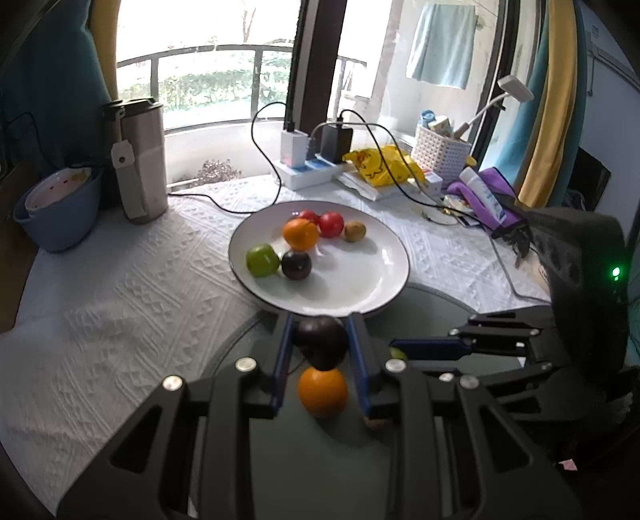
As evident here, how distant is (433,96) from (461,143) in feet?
4.52

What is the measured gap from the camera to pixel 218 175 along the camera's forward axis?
1.50m

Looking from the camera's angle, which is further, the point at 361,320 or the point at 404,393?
the point at 361,320

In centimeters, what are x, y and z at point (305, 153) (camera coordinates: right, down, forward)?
(-2.2, -17.0, 37.1)

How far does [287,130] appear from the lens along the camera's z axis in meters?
0.36

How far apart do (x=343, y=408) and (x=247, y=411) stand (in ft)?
0.31

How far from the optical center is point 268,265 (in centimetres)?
21.6

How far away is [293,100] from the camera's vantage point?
422mm

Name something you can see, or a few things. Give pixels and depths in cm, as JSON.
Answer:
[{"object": "dark purple plum", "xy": [321, 341], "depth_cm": 11.0}, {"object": "white plate", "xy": [384, 280], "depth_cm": 23.6}, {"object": "grey round mat", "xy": [320, 459], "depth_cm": 12.0}, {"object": "steel tumbler", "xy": [137, 160], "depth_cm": 21.0}, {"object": "yellow bag", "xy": [379, 163], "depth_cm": 36.2}, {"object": "green fruit", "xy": [262, 260], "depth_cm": 21.3}]

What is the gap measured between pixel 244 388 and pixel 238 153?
180.2 cm

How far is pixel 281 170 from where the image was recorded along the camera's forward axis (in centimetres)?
37.7

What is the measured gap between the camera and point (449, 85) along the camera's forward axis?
3.538ft

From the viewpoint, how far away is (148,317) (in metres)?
0.18

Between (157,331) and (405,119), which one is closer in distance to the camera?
(157,331)

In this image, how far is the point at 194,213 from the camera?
0.985ft

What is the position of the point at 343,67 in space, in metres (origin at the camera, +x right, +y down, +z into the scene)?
(0.217, -1.637, 1.620)

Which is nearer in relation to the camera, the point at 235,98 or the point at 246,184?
the point at 246,184

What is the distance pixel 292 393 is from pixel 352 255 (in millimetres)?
160
